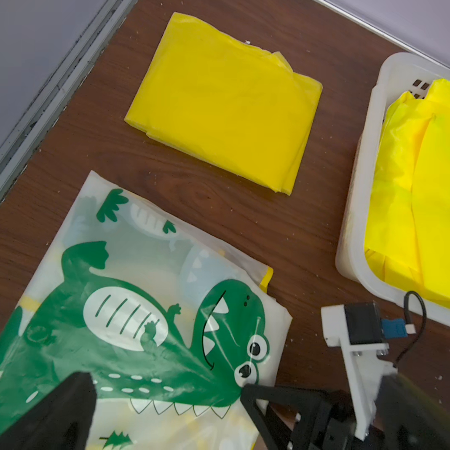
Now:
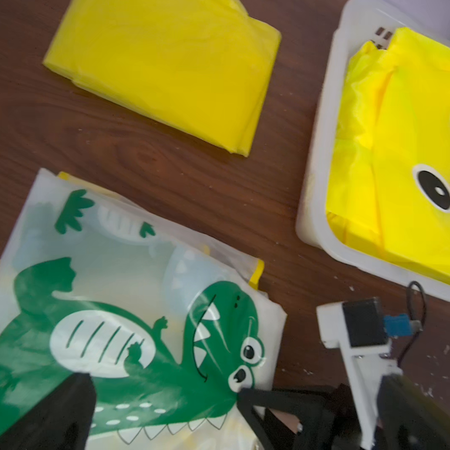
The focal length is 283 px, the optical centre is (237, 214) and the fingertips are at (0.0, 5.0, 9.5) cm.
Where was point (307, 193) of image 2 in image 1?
[347, 230]
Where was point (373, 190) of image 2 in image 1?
[412, 229]
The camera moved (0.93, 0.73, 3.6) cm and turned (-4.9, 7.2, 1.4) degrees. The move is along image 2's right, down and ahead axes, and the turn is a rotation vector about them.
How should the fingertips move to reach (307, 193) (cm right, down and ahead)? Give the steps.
Same point in image 1: (347, 230)
Lens distortion: small, but non-square pixels can throw off triangulation
Depth by eye: about 24.7 cm
Right of the camera: about 6.2 cm
Down from the camera: about -1.7 cm
Offset = (right, down, depth) - fingertips = (6.2, -1.7, 24.7) - (0.0, 5.0, 9.5) = (6.2, -6.7, 15.2) cm
Between the fingers? no
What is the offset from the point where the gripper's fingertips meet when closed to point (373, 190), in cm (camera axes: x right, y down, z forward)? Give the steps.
Same point in image 1: (412, 229)
Lens distortion: small, but non-square pixels can throw off triangulation
Depth by eye: about 30.0 cm
Right of the camera = (x - centre x) * depth / focal length = (373 - 237) * 30.0 / 283 = 14.4 cm
Down from the camera = (y - centre y) * depth / focal length = (190 - 214) * 30.0 / 283 = -2.5 cm
Offset = (right, down, depth) - fingertips = (14.4, -2.5, 30.0) - (0.0, 5.0, 9.5) = (14.4, -7.5, 20.5) cm
Between the fingers? no
